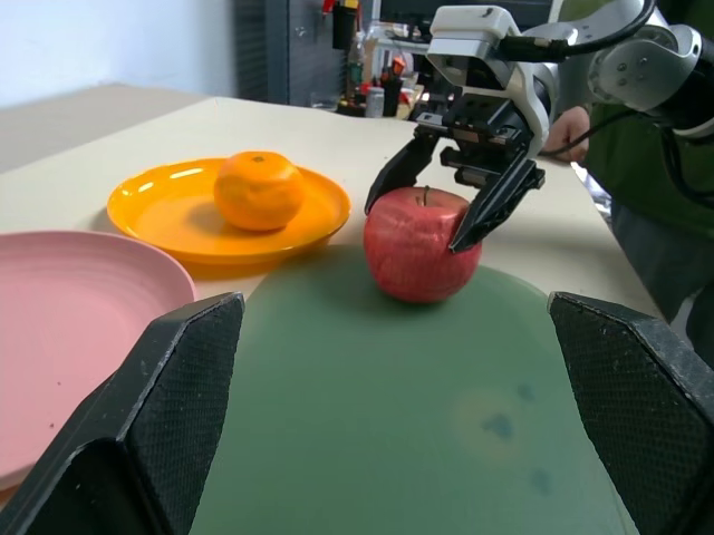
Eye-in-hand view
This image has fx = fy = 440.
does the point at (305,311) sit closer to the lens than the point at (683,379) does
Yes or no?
no
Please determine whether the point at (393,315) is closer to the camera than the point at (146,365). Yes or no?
no
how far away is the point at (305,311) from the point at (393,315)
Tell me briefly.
Straight-line distance, the point at (393,315) to the point at (305,311): 5.7 cm.
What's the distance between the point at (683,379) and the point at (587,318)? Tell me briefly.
Measured in 3D, the distance from the point at (683,379) to the point at (587,318) is 2.5 cm.
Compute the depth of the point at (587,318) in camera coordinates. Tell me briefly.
The distance from the camera to the point at (587,318) is 8.6 cm.
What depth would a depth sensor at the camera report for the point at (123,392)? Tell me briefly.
The point at (123,392) sits 6.1 cm from the camera.
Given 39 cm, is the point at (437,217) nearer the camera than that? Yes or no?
yes
